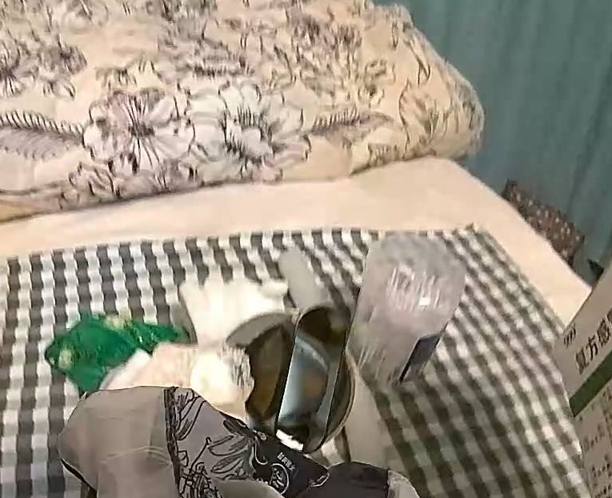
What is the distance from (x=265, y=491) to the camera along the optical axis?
92 mm

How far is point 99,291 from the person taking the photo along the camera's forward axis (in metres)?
0.35

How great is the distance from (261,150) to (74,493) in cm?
38.5

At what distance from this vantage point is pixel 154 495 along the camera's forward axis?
8.2cm

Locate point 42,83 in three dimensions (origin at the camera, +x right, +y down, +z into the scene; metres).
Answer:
(-0.231, -0.171, 0.405)

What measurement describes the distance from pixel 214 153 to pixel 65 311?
0.22m

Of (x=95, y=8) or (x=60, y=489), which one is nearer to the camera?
(x=60, y=489)

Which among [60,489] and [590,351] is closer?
[590,351]

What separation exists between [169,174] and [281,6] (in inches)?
12.00

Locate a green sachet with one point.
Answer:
(104,343)

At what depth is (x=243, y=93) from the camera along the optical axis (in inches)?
19.54

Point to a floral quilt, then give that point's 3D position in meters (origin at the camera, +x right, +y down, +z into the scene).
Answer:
(104,96), at (-0.179, -0.155, 0.433)

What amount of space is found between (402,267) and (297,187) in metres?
0.27

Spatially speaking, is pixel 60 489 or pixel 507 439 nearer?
pixel 60 489

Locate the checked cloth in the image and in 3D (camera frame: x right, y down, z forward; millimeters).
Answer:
(505, 471), at (137, 129, 280)

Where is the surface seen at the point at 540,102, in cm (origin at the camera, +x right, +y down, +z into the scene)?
(86.1, -56.5, 158.7)

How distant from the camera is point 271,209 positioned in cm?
49.7

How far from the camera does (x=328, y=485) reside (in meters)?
0.12

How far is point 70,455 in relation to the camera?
9.4 cm

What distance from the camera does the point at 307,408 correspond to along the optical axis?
244 mm

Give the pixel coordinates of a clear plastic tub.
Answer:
(406, 311)
